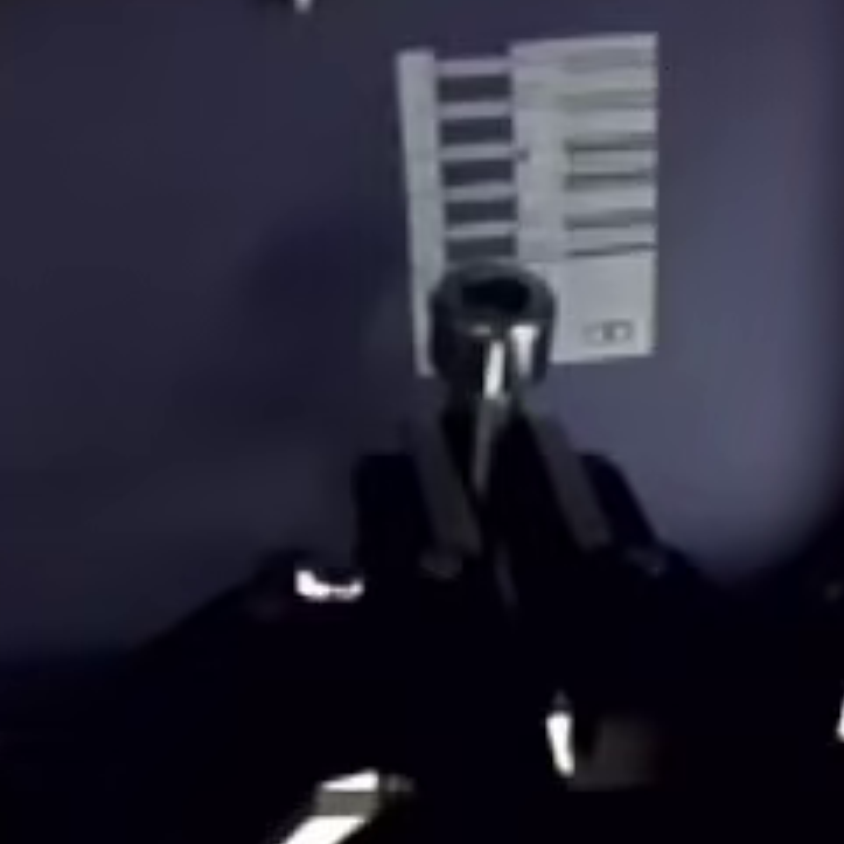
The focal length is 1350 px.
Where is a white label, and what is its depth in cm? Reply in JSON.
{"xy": [527, 120], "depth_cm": 18.0}
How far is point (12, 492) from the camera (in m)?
0.211
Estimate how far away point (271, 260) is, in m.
0.191
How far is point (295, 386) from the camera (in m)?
0.201
